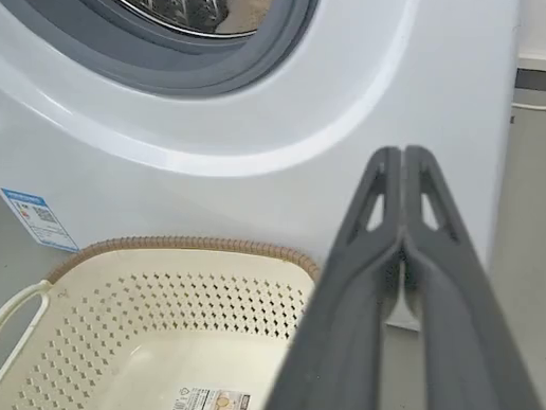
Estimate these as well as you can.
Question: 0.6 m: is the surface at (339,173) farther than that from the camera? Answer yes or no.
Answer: No

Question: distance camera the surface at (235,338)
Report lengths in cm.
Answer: Somewhere near 66.1 cm.

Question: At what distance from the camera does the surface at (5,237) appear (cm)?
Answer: I'd estimate 88.0 cm.

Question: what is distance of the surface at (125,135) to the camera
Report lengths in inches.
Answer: About 22.1 in.

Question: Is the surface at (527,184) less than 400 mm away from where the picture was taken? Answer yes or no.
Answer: No

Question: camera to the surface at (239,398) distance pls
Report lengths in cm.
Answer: 61.6 cm from the camera.

